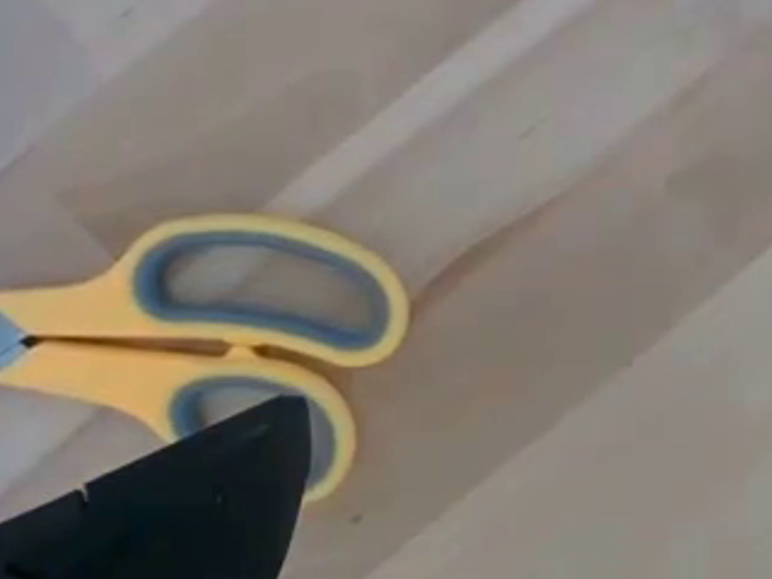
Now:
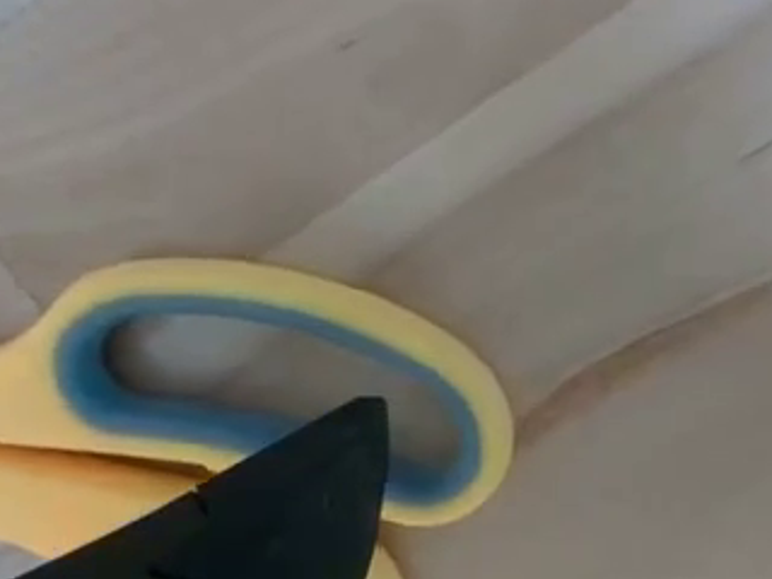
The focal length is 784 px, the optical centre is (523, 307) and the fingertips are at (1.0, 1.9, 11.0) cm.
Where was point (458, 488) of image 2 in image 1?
[377, 339]
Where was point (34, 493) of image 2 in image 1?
[121, 369]
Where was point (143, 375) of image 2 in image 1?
[191, 284]
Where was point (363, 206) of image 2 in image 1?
[316, 175]
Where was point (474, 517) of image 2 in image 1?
[390, 359]
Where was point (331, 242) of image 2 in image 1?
[298, 196]
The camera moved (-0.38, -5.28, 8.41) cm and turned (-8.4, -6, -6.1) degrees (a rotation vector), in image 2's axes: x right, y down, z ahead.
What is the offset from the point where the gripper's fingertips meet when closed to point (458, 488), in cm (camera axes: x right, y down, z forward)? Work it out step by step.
In image 1: (377, 339)
Lens distortion: small
Without the rotation = (377, 339) rotated by (8.4, 6, 6.1) degrees = (464, 213)
Shift in y = 213 - 488 = -275 px
Pixels from centre = 213 - 307 = -94 px
Depth = (focal length · move down - pixels from centre · move ahead) / shift = (784 · (-5.28) - (-94) · 8.41) / (-275) = (-4139.52 - (-790.54)) / (-275) = -3348.98 / (-275) = 12.2 cm
Right of the camera = (x - centre x) · depth / focal length = (458 - 523) · 12.2 / 784 = -1.0 cm
Down from the camera = (y - centre y) · depth / focal length = (488 - 307) · 12.2 / 784 = 2.8 cm
Offset = (right, down, depth) - fingertips = (-1.0, 2.8, 12.2) - (1.0, 1.9, 11.0) = (-2.0, 0.9, 1.2) cm
Is that point where the fingertips would close? maybe
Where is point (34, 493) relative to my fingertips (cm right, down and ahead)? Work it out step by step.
In image 1: (121, 369)
Lens distortion: small
Without the rotation = (121, 369) rotated by (8.4, 6, 6.1) degrees = (221, 217)
Shift in y = 217 - 493 = -276 px
Pixels from centre = 217 - 307 = -90 px
Depth = (focal length · move down - pixels from centre · move ahead) / shift = (784 · (-5.28) - (-90) · 8.41) / (-276) = (-4139.52 - (-756.9)) / (-276) = -3382.62 / (-276) = 12.3 cm
Right of the camera = (x - centre x) · depth / focal length = (34 - 523) · 12.3 / 784 = -7.7 cm
Down from the camera = (y - centre y) · depth / focal length = (493 - 307) · 12.3 / 784 = 2.9 cm
Offset = (right, down, depth) - fingertips = (-7.7, 2.9, 12.3) - (1.0, 1.9, 11.0) = (-8.7, 1.0, 1.3) cm
Is that point where the fingertips would close? no
